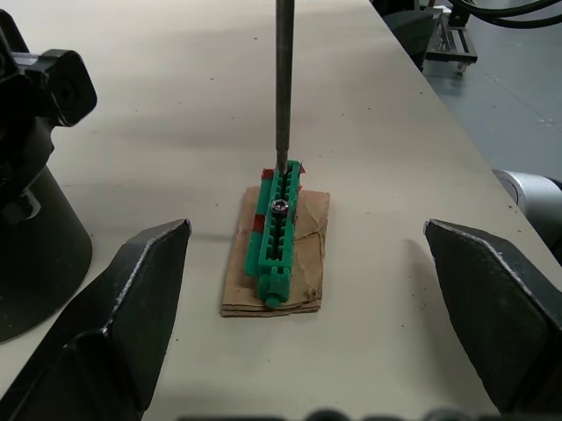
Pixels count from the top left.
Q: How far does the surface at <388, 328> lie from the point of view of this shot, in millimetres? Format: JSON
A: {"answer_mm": 88}
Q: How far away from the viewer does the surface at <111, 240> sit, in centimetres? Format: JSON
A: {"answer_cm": 10.9}
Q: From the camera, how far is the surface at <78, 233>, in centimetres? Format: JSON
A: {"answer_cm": 9.7}
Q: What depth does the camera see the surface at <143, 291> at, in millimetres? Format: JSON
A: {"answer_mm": 67}
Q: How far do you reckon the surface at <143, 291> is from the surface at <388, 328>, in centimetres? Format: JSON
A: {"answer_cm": 6.0}
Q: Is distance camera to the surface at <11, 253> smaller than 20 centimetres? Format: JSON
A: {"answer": true}
